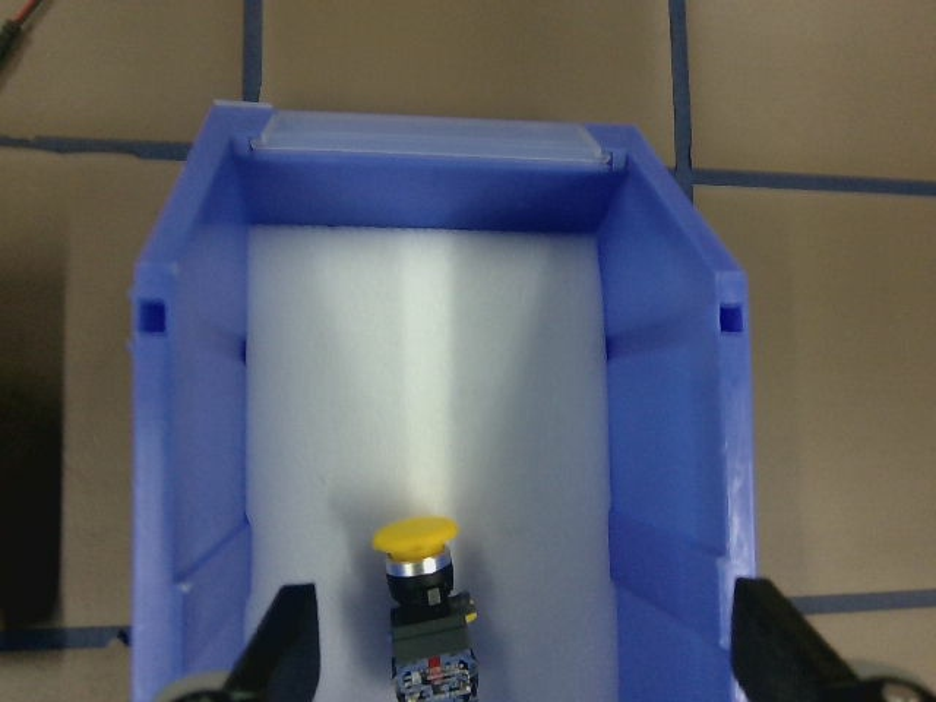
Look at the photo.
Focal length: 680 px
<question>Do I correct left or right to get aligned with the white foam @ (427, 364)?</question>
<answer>left</answer>
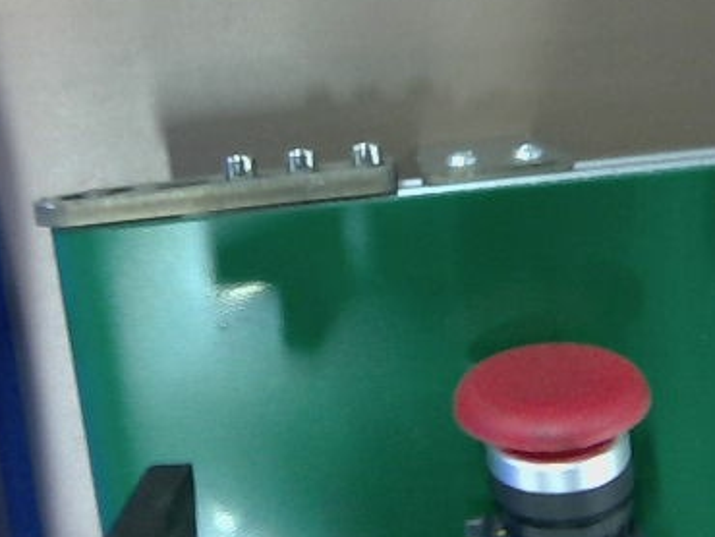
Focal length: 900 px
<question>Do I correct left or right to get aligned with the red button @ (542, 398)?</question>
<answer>right</answer>
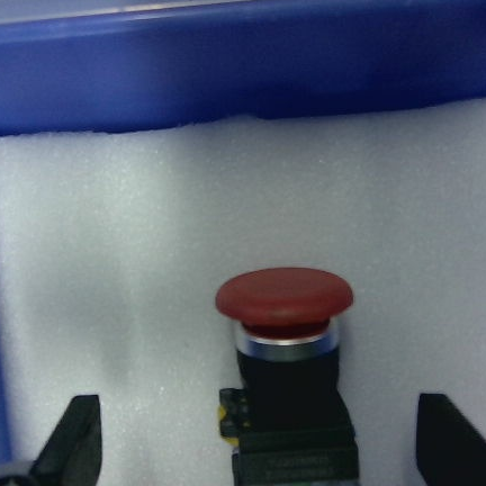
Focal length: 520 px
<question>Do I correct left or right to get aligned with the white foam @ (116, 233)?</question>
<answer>left</answer>
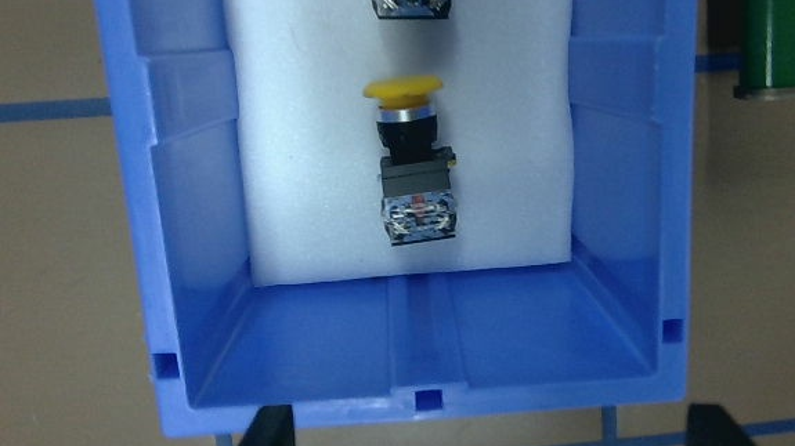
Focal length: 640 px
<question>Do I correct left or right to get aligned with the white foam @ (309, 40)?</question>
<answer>left</answer>
